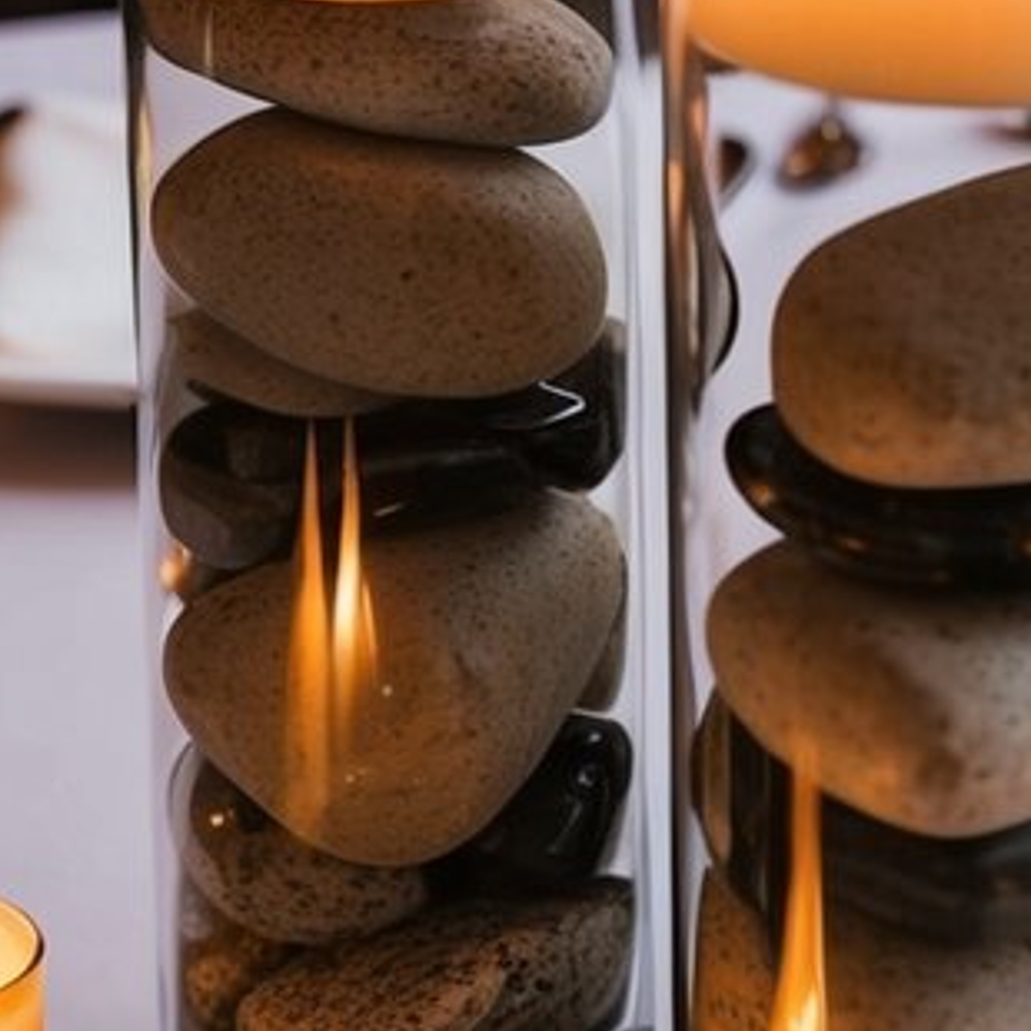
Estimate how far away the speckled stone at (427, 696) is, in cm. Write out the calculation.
Endpoints: (173, 711), (626, 590)
Actual span: about 8.7 cm
Apparent span = sqrt((626 - 173)^2 + (711 - 590)^2) = 469 px
Focal length: about 4510 px
Distance = focal length * actual span / apparent span = 4510 * 8.7 / 469 = 83.7 cm
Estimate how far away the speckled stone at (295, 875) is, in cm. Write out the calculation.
Endpoints: (173, 781), (422, 906)
Actual span: about 5.2 cm
Apparent span = sqrt((422 - 173)^2 + (906 - 781)^2) = 279 px
Distance = focal length * actual span / apparent span = 4510 * 5.2 / 279 = 84.1 cm
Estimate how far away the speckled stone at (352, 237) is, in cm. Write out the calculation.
Endpoints: (151, 225), (608, 303)
Actual span: about 8.5 cm
Apparent span = sqrt((608 - 151)^2 + (303 - 225)^2) = 464 px
Distance = focal length * actual span / apparent span = 4510 * 8.5 / 464 = 82.6 cm
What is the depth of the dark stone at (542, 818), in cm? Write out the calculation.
Endpoints: (613, 720), (450, 899)
Actual span: about 4.6 cm
Apparent span = sqrt((613 - 450)^2 + (899 - 720)^2) = 242 px
Distance = focal length * actual span / apparent span = 4510 * 4.6 / 242 = 85.7 cm
